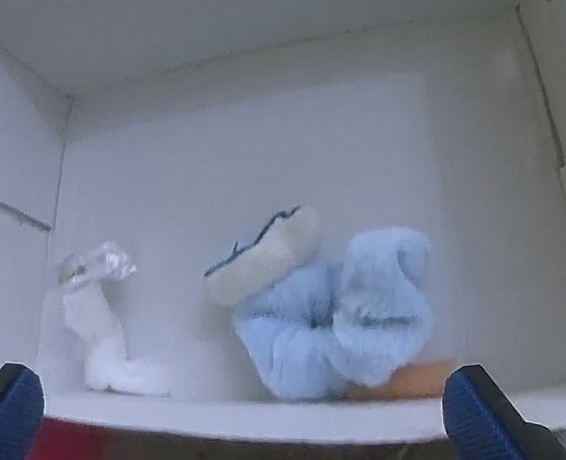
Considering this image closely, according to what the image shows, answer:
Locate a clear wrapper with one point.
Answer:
(107, 263)

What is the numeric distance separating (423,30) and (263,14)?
9.7cm

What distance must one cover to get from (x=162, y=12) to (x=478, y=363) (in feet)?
0.850

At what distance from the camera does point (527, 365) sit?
0.716 ft

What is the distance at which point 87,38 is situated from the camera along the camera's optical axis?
0.299 m

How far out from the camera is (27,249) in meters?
0.309

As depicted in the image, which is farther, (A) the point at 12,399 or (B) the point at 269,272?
(B) the point at 269,272

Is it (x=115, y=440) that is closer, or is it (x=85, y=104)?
(x=115, y=440)

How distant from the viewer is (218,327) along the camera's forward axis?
271 millimetres

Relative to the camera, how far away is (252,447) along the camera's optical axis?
0.779 ft

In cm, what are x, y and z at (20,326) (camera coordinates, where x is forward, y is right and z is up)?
(29.3, -16.6, -6.2)

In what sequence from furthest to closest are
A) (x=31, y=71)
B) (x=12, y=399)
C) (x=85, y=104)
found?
(x=85, y=104)
(x=31, y=71)
(x=12, y=399)

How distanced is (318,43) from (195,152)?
0.104 metres

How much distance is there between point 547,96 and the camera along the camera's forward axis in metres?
0.249

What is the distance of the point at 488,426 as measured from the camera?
0.089 metres

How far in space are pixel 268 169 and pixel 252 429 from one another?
17.5cm

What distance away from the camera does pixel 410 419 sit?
0.489 ft

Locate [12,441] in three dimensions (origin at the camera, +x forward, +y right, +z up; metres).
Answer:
(0.086, -0.053, -0.043)
